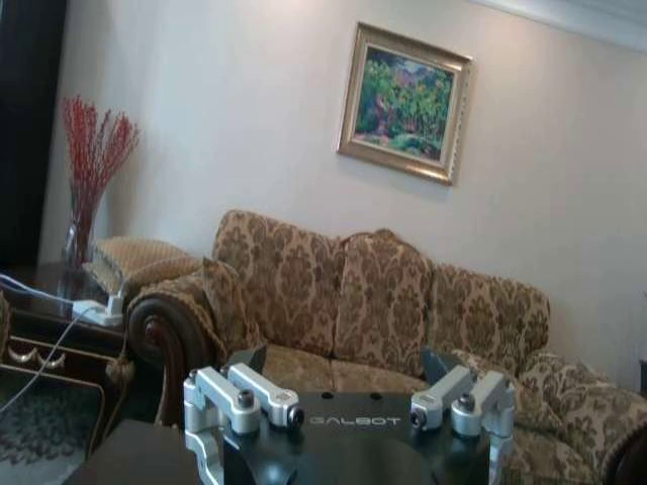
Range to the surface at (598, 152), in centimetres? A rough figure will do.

230

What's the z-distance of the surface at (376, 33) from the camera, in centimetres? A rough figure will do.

216

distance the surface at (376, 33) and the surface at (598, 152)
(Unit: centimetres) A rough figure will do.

169

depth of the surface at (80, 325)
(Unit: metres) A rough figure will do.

1.31

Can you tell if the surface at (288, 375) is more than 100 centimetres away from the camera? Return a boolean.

True

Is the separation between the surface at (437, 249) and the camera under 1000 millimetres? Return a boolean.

False

